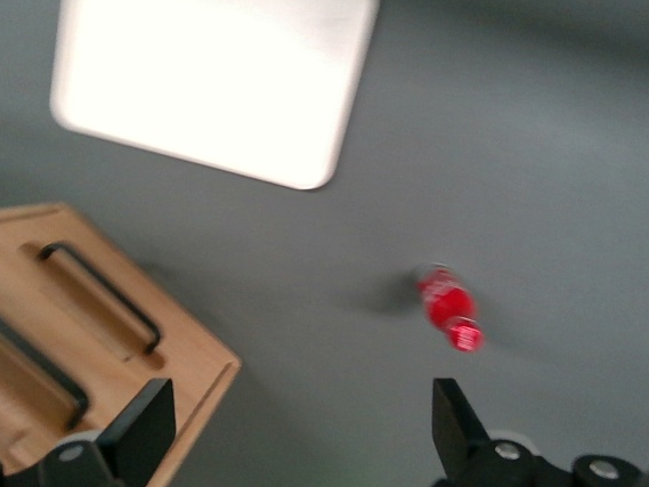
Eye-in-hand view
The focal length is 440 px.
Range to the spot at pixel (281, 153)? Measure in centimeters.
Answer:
58.1 cm or so.
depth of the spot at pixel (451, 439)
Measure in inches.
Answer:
Close to 4.6 in.
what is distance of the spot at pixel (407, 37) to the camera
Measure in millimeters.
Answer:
542 mm from the camera.
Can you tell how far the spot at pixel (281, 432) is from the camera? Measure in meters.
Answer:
Close to 0.662 m.
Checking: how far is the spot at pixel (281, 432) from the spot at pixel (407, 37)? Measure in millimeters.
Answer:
Estimated: 581 mm.
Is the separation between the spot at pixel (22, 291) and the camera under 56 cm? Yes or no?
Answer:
Yes
